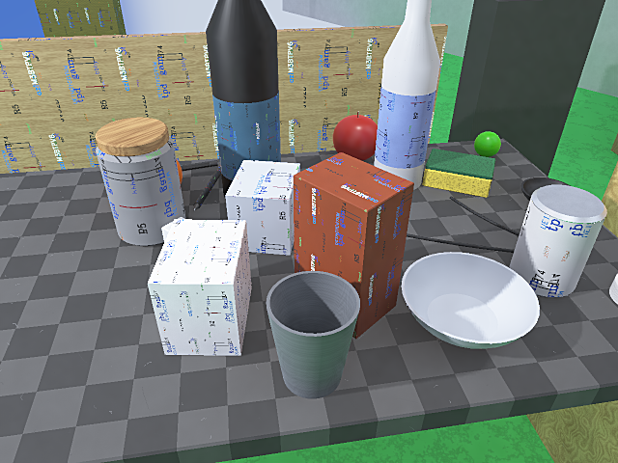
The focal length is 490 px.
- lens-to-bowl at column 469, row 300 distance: 55.0 centimetres
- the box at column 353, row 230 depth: 43.8 centimetres
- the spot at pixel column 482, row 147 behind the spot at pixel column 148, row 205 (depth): 22.8 centimetres
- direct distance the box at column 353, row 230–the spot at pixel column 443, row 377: 16.9 centimetres
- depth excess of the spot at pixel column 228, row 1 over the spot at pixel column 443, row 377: 10.4 centimetres
